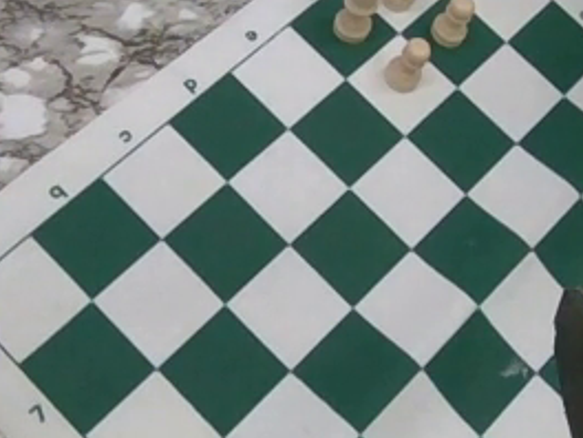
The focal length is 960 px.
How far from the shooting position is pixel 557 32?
45.6 cm

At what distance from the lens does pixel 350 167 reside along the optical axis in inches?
16.29

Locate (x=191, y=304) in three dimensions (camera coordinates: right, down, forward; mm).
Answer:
(-40, 33, 382)

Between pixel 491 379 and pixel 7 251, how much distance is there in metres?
0.200

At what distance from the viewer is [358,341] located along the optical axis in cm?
38.7

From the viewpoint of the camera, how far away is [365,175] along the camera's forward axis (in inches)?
16.29

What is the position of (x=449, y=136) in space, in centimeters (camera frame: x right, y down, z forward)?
(7.1, -3.7, 42.7)

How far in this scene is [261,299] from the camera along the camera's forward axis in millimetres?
388

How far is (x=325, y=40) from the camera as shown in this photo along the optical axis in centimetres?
43.4

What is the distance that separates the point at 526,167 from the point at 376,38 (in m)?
0.090

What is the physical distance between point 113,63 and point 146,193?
6.3 cm

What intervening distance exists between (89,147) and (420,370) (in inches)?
6.45

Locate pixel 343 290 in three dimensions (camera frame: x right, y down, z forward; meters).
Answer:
(0.022, 0.029, 0.394)

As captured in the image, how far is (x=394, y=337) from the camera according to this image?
0.390 metres

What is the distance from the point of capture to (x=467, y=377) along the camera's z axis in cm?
38.9

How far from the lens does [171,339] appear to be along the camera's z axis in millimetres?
377

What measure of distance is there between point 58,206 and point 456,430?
0.182m
